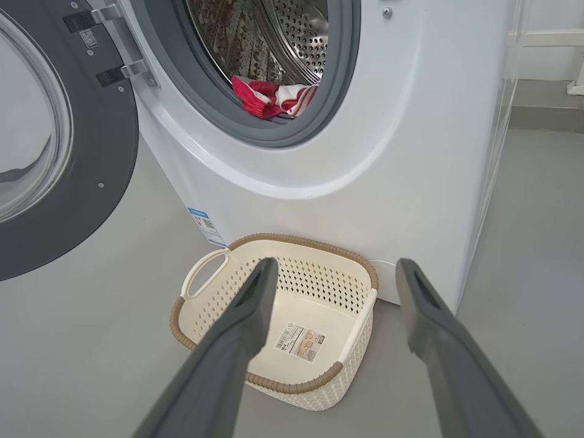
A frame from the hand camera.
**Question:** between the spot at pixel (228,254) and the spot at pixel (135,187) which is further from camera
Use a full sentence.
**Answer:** Comparing the spot at pixel (135,187) and the spot at pixel (228,254), the more distant object is the spot at pixel (135,187).

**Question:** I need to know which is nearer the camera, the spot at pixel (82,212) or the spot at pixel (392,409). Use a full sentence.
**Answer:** Of the spot at pixel (82,212) and the spot at pixel (392,409), the camera is closer to the spot at pixel (392,409).

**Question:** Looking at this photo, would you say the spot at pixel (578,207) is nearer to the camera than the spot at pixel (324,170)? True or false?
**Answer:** false

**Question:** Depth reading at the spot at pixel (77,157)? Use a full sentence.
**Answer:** The distance from the camera to the spot at pixel (77,157) is 44 centimetres.

